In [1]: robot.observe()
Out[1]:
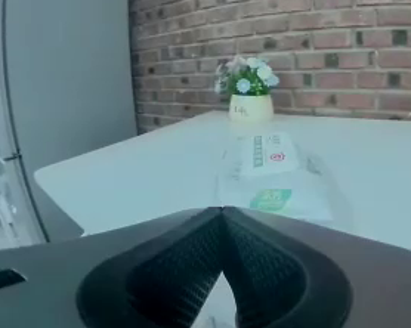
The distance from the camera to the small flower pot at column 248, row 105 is 56.1 centimetres.
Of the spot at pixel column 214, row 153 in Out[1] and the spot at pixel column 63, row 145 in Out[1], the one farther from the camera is the spot at pixel column 63, row 145 in Out[1].
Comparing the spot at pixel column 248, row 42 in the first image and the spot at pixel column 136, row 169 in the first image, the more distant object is the spot at pixel column 248, row 42 in the first image.
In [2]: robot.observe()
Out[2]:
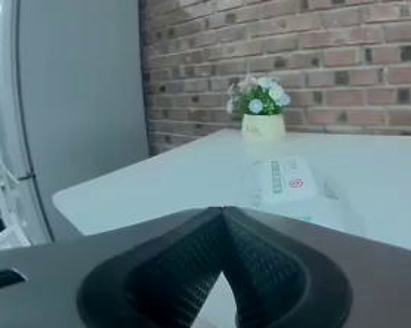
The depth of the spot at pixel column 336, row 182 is 35.0 centimetres.
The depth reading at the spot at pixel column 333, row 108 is 57.2 centimetres.
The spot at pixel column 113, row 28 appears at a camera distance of 71.8 centimetres.
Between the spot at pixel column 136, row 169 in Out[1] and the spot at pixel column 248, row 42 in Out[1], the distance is 51.6 centimetres.
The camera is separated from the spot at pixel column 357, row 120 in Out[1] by 52.3 centimetres.
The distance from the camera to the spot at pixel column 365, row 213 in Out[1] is 21.6 centimetres.
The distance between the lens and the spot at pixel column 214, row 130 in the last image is 84.3 centimetres.
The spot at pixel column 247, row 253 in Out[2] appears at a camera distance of 9.5 centimetres.
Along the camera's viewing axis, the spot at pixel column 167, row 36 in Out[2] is 81.1 centimetres out.
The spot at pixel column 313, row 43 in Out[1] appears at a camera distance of 51.5 centimetres.
